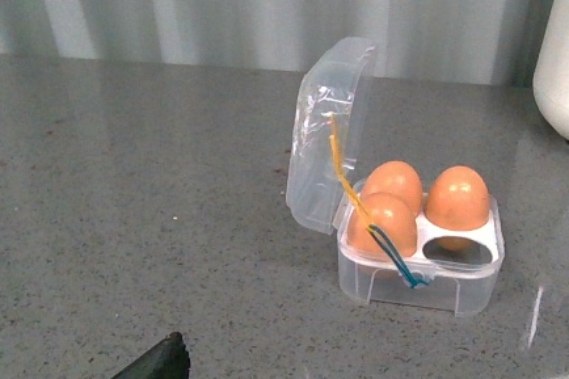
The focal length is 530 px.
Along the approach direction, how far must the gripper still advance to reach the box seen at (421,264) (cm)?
17.0cm.

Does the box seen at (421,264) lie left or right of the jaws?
Right.

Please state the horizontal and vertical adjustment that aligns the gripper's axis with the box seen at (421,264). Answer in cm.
2.9cm to the right, 8.7cm down.

